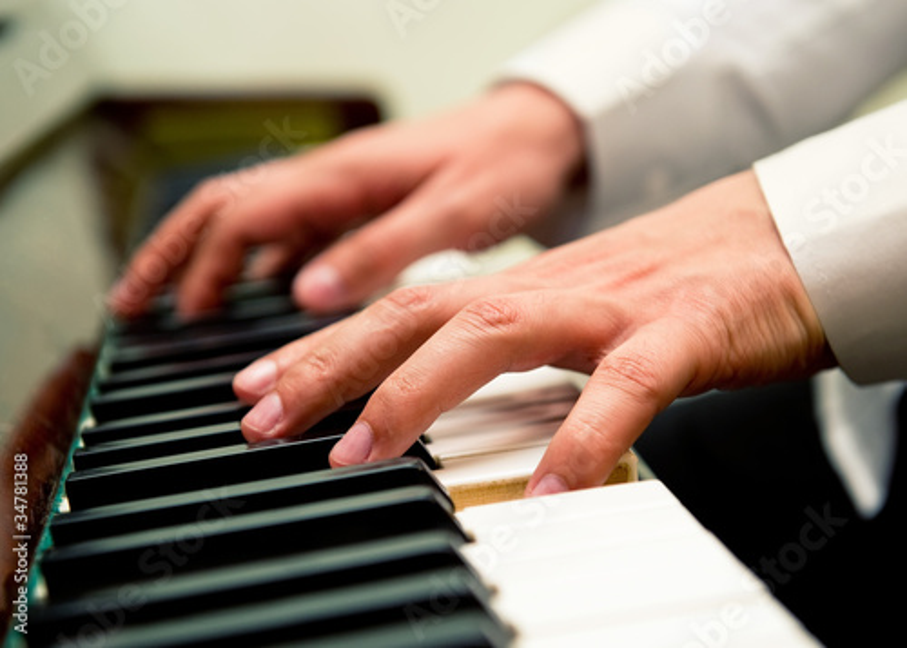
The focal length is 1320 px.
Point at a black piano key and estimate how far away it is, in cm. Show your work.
Location: (247, 585)
Edges: (29, 628), (461, 541)
Apparent size = √((461 − 29)² + (628 − 541)²) = 441 px
Physical size ≈ 9.0 cm
Depth = focal length × physical size / apparent size = 1320 × 9.0 / 441 = 26.9 cm
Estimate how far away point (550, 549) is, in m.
0.277
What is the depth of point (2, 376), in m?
0.359
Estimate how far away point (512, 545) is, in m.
0.280
